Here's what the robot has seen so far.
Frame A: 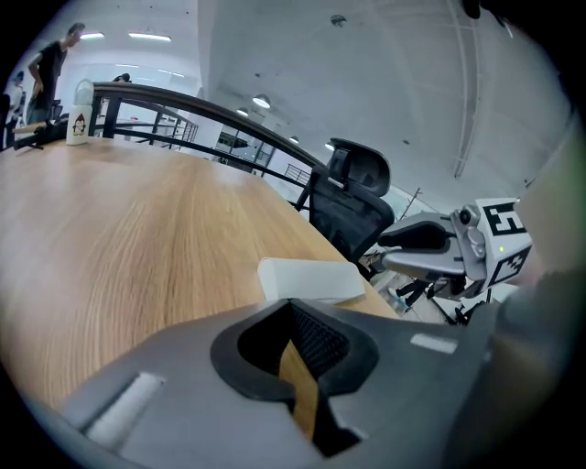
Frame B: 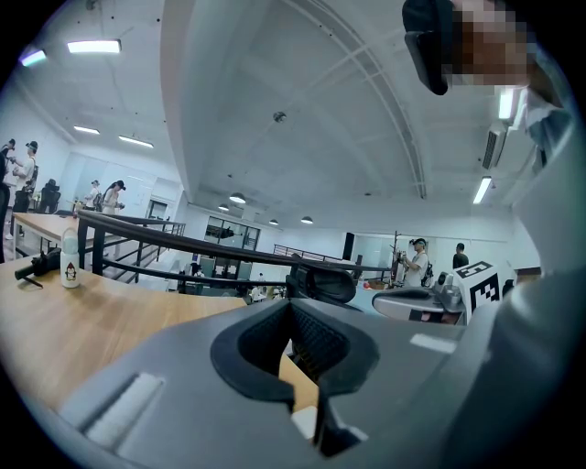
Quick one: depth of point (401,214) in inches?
About 144.0 inches

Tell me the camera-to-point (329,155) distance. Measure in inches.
About 121.5 inches

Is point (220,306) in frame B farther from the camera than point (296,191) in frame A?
No

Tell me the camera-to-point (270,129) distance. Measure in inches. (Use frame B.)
About 102.8 inches

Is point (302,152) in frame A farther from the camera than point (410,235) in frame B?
No

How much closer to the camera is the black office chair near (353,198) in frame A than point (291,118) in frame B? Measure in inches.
68.9 inches

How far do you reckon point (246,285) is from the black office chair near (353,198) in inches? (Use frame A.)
About 20.5 inches

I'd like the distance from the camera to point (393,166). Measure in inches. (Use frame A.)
About 143.7 inches

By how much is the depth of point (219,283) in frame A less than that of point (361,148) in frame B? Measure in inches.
97.3 inches

